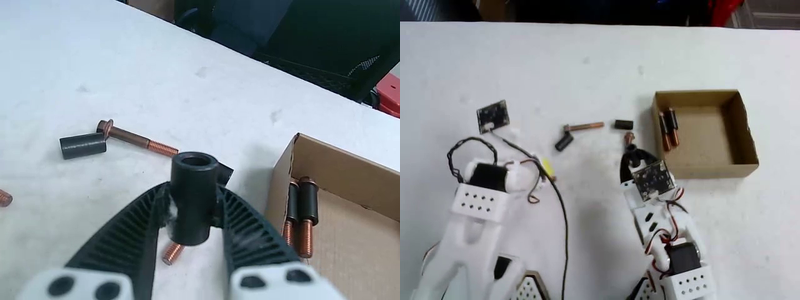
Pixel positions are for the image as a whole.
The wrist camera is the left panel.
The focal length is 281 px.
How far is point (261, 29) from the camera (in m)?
0.540
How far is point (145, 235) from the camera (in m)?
0.098
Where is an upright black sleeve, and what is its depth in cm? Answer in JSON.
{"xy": [194, 178], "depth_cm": 11.9}
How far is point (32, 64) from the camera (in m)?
0.305
